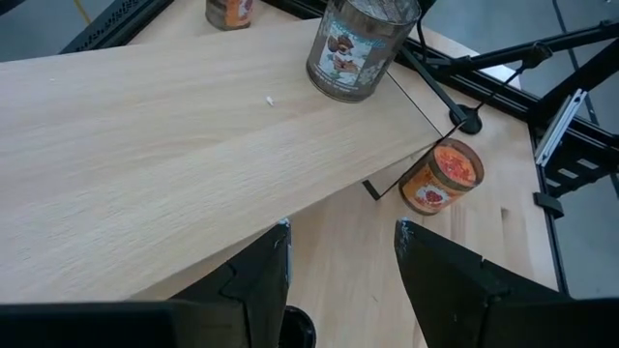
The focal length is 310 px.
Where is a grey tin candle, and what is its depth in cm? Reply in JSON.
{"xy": [366, 25], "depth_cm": 24.4}
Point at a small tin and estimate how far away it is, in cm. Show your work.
Position in the image: (446, 174)
Opposite edges: (408, 204), (474, 152)
Span in pixels = √((474 − 408)² + (204 − 152)²) = 84 px
Real span ≈ 11.4 cm
Distance from the camera = focal length × real span ÷ span in pixels = 310 × 11.4 ÷ 84 = 42.1 cm
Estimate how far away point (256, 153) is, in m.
0.250
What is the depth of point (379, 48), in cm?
25.9
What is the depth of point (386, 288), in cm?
38.3
